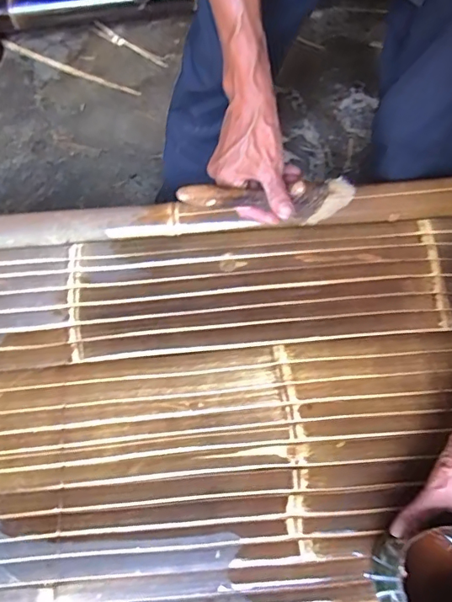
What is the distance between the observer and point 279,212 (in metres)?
0.470

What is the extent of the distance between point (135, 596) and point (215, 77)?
0.636 metres

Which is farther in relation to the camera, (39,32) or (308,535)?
(39,32)

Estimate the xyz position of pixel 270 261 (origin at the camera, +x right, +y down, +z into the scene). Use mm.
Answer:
(60, -53, 647)

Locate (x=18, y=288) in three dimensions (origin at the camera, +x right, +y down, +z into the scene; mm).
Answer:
(-276, -16, 648)

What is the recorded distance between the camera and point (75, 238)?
67.5cm

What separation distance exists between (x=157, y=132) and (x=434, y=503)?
103.9cm

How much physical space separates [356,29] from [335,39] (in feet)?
0.191

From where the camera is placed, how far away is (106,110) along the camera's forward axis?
4.002 feet

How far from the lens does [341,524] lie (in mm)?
504

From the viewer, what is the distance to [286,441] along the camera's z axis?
54.8cm

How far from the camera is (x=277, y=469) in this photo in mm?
534

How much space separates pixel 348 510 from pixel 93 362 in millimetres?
347

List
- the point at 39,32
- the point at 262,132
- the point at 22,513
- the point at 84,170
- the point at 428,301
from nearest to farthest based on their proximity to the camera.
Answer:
the point at 262,132
the point at 22,513
the point at 428,301
the point at 84,170
the point at 39,32

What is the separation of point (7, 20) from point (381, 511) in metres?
1.323

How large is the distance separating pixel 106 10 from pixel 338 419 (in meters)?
1.151

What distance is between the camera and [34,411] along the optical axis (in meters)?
0.577

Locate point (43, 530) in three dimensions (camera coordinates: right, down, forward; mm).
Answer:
(-202, 254, 524)

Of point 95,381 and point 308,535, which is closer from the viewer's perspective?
point 308,535

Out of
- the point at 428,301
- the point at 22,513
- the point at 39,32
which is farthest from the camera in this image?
the point at 39,32

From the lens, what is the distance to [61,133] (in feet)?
3.910

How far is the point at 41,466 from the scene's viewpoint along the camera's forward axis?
55.5cm

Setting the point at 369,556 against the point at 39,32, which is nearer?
the point at 369,556
